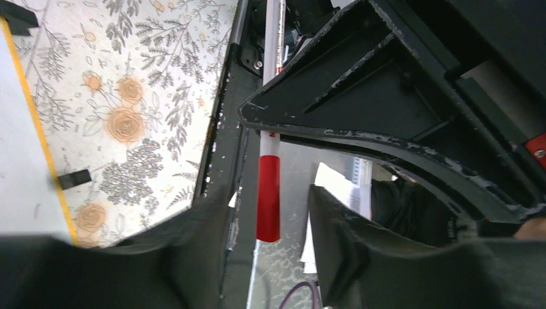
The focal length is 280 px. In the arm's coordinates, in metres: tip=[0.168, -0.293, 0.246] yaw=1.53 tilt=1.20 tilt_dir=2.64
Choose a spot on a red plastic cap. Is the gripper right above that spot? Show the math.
Red plastic cap: pixel (268, 218)
Going straight down, the gripper lands at: (270, 192)
Gap right in the picture ≈ -0.012 m
Gap up in the picture ≈ -0.013 m
Picture right, in the arm's axes = (cos(yaw), sin(yaw)) = (cos(1.53), sin(1.53)) = (0.041, 0.999)
Picture up, in the arm's axes = (-sin(yaw), cos(yaw)) = (-0.999, 0.041)
Move = gap right * picture right + gap up * picture up = -0.012 * (0.041, 0.999) + (-0.013) * (-0.999, 0.041) = (0.012, -0.013) m
Goal = tip + move = (0.168, -0.293) + (0.012, -0.013) = (0.180, -0.306) m
Distance to move = sqrt(0.012^2 + (-0.013)^2) = 0.018 m
Lined up (within 0.02 m)? 0.018 < 0.02, so yes
